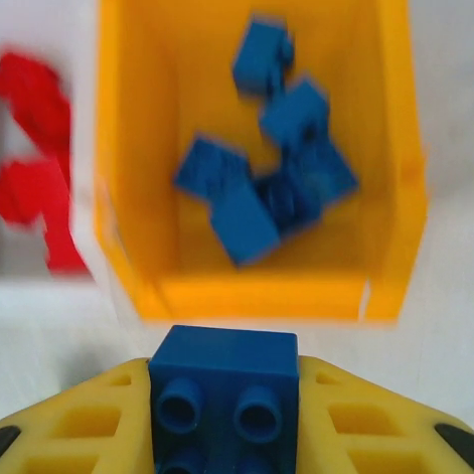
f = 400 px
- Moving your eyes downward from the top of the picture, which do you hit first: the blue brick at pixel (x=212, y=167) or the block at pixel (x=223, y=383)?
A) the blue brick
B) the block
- A)
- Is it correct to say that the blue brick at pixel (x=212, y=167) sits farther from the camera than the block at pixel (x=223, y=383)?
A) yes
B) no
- A)
